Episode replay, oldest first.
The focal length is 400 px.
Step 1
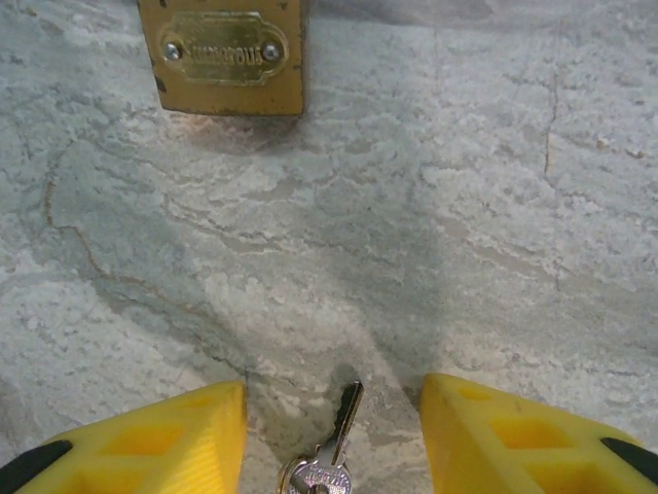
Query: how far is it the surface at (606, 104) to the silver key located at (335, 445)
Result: My estimate is 3.8 inches.
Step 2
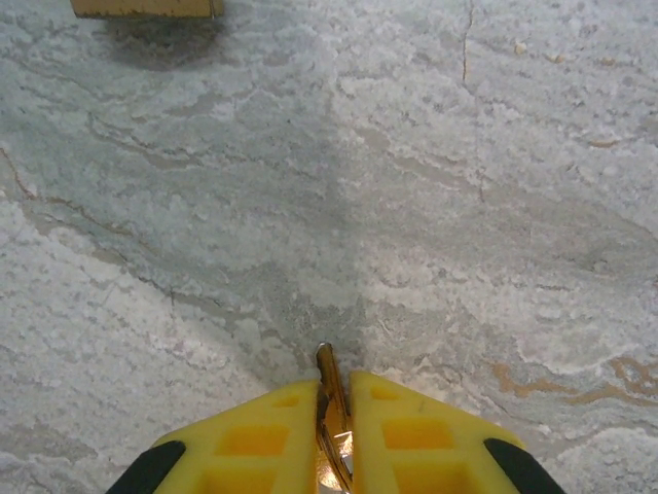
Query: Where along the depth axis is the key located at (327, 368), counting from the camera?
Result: About 3.7 inches.
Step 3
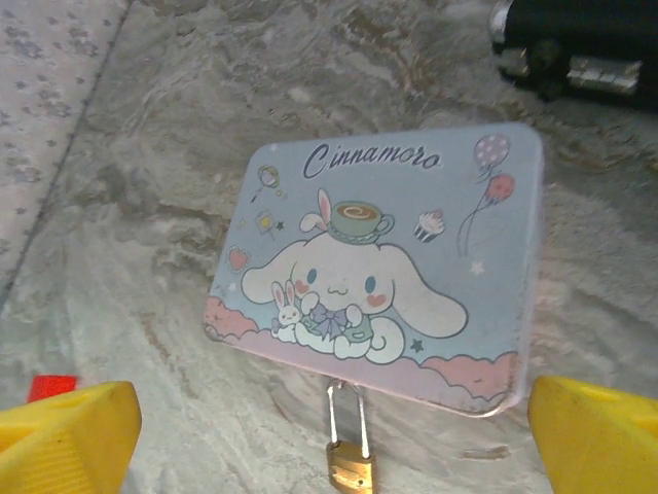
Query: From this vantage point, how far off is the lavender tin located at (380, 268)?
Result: 7.6 inches.
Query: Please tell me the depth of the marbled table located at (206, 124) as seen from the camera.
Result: About 17.4 inches from the camera.
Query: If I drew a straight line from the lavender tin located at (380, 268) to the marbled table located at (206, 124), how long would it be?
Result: My estimate is 13.0 inches.
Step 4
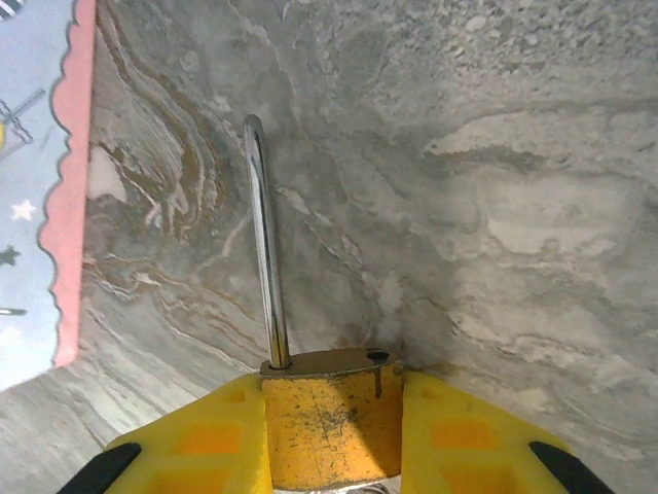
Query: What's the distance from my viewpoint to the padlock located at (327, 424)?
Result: The depth is 3.1 inches.
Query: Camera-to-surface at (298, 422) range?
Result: About 3.1 inches.
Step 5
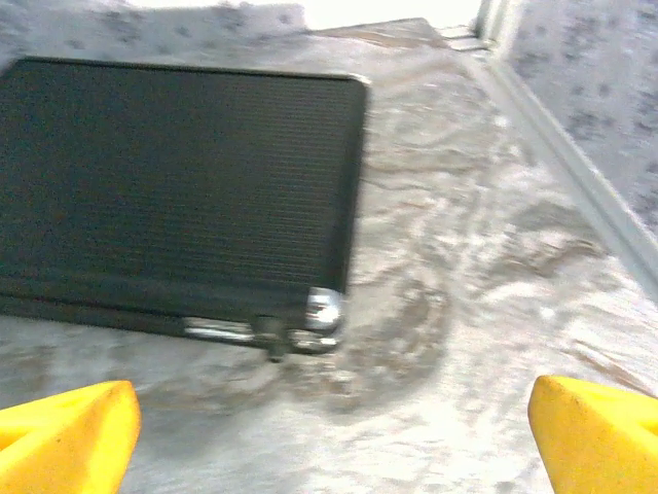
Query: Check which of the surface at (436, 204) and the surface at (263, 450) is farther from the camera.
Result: The surface at (436, 204), it's more distant.
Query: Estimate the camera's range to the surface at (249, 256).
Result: It's roughly 8.2 inches from the lens.
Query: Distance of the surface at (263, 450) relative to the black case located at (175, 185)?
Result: 6.2 inches
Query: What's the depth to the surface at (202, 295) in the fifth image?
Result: Approximately 7.8 inches.
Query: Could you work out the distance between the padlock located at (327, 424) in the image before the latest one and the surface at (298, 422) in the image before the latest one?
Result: About 0.2 inches, straight-line.
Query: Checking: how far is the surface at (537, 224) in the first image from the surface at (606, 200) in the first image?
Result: Close to 0.6 inches.
